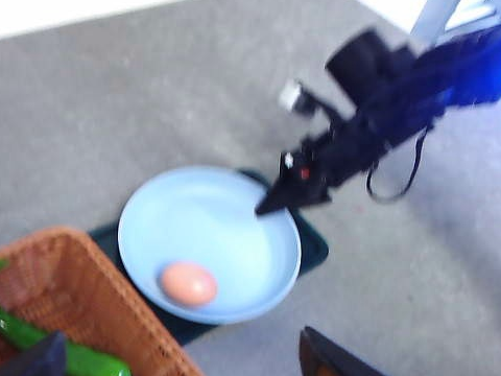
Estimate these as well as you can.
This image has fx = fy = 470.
Q1. If someone claimed the egg at (189, 284) is larger than the plate at (193, 212), would they be in error?
A1. yes

Q2. Shooting from very close at one fixed distance, which of the egg at (189, 284) or the plate at (193, 212) would need more photos stitched together to cover all of it?
A2. the plate

